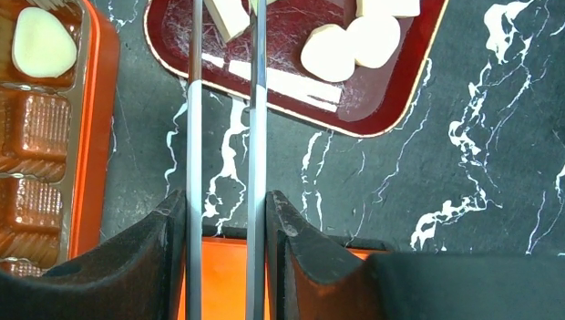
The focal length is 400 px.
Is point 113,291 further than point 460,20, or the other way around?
point 460,20

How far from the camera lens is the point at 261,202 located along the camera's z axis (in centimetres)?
14.1

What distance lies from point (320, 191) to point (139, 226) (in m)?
0.181

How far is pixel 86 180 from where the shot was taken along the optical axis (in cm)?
18.8

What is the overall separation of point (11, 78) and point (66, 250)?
0.086 m

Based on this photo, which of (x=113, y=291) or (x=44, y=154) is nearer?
(x=113, y=291)

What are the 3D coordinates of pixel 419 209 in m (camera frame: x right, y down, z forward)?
(0.097, 0.035, 0.292)

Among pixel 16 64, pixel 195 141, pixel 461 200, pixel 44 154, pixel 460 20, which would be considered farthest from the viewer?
pixel 461 200

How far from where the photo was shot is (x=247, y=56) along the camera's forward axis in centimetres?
24.3

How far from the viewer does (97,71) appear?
7.14 inches

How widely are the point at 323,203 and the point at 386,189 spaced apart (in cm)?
4.6

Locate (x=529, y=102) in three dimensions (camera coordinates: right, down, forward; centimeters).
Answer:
(17.5, -4.1, 29.7)

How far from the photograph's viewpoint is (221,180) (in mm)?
256

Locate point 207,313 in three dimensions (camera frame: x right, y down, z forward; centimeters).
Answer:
(-5.2, 10.4, 26.6)

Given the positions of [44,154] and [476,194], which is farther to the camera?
[476,194]

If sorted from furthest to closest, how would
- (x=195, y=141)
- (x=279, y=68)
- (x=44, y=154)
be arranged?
(x=279, y=68) > (x=44, y=154) > (x=195, y=141)

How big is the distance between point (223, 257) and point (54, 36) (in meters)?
0.165

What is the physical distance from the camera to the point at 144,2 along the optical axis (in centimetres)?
22.7

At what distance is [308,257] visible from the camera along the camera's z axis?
8.3 cm

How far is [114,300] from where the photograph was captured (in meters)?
0.063

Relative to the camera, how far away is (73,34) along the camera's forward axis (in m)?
0.200

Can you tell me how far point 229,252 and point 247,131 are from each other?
0.080m

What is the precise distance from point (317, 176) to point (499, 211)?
144 mm
